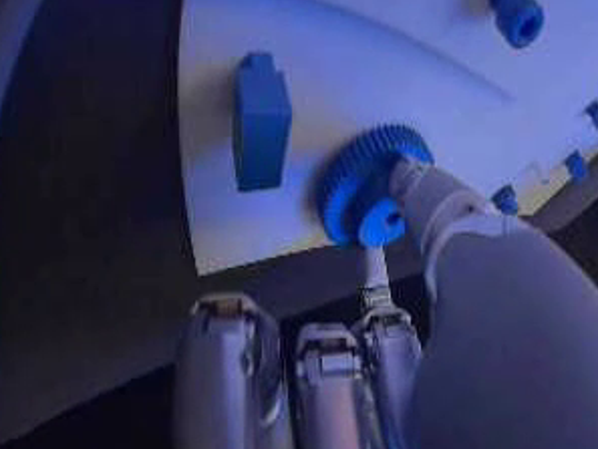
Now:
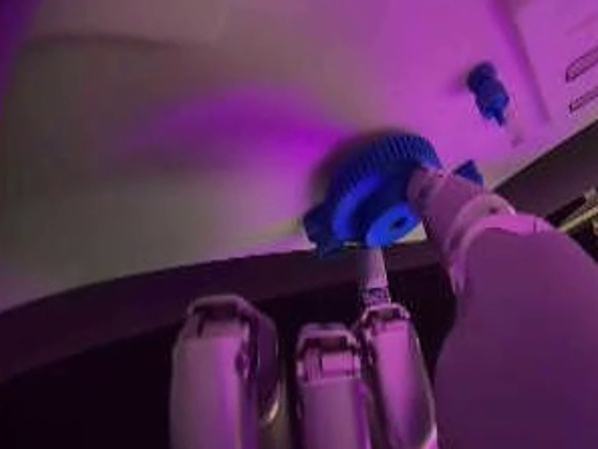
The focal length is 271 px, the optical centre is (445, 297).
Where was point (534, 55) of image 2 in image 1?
out of view
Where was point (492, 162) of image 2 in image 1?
[587, 148]
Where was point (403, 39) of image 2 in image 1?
[570, 98]
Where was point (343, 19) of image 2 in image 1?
[555, 94]
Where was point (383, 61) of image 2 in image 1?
[560, 108]
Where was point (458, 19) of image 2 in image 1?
[590, 86]
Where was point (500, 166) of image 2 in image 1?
[590, 150]
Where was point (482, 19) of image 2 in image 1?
out of view
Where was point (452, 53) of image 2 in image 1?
[584, 99]
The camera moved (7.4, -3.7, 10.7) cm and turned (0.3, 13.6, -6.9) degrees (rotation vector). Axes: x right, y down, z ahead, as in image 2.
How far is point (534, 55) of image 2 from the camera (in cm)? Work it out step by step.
Same point in image 1: out of view, so can't triangulate
Depth ≈ 9.0 cm
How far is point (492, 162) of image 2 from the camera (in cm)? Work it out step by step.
Same point in image 1: (587, 148)
Lens distortion: too large to triangulate
Depth ≈ 19.5 cm
